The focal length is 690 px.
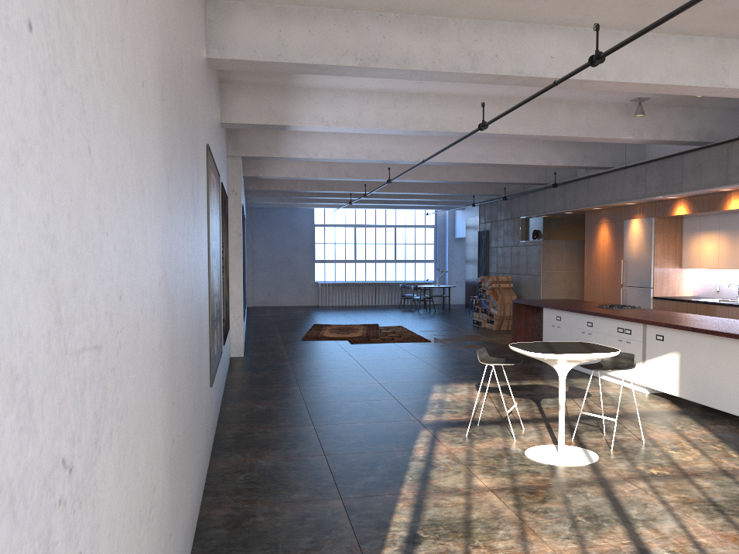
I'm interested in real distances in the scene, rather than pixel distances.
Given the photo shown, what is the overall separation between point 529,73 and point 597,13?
0.78 meters

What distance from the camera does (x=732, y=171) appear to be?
364 inches

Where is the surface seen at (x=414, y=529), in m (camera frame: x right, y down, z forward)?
(0.28, 1.59, 4.27)

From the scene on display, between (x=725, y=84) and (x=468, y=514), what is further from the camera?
(x=725, y=84)

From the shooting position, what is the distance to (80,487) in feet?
4.78

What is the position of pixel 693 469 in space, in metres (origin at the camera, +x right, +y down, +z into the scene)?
(2.63, 1.56, 5.43)

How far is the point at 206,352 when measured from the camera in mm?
5664

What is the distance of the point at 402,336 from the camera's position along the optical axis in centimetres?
1500

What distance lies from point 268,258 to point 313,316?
17.5 ft

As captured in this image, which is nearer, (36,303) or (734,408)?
(36,303)

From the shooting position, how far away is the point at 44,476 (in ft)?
3.98

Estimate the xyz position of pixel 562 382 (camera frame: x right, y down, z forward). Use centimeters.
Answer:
(167, 91, 583)

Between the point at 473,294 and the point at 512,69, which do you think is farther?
the point at 473,294

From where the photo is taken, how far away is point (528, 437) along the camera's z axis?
646cm

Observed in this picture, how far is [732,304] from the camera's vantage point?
9.91m

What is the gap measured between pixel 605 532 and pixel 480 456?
5.70 ft

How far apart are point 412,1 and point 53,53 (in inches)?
207

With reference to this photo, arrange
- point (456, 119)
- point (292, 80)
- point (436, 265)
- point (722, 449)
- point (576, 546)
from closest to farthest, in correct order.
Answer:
point (576, 546)
point (722, 449)
point (292, 80)
point (456, 119)
point (436, 265)

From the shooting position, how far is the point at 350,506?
185 inches

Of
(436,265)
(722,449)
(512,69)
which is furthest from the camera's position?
(436,265)

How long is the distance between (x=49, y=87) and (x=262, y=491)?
4195 mm

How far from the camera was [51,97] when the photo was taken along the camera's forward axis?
1.30 m

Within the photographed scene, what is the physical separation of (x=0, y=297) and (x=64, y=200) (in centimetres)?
41
